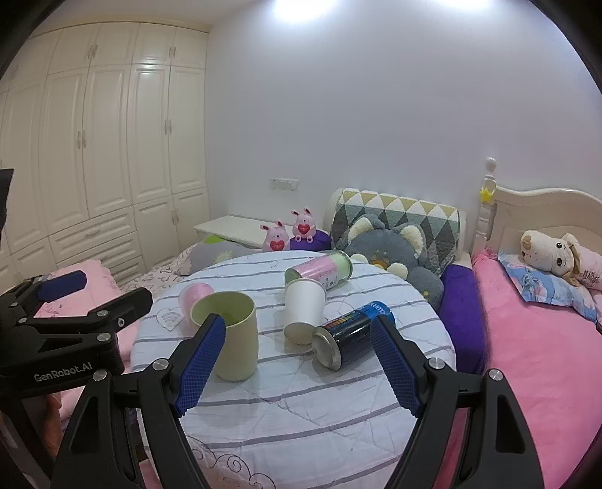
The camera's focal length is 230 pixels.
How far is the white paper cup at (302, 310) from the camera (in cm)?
33.0
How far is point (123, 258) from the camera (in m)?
1.48
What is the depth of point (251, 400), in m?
0.23
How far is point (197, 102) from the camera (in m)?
1.62
